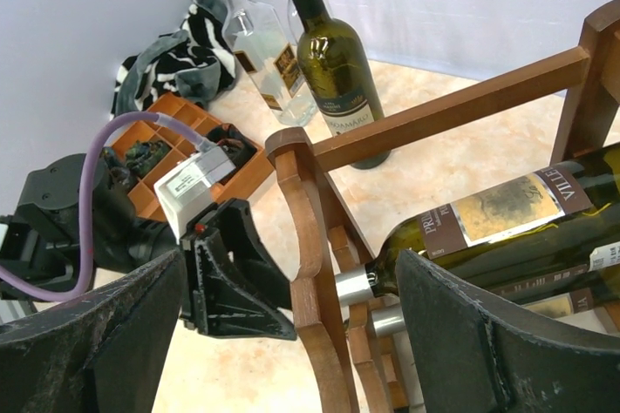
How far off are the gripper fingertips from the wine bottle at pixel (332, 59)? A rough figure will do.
32 centimeters
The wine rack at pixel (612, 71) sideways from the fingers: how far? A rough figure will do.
right by 18 centimeters
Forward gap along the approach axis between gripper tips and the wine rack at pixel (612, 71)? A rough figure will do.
12 centimeters
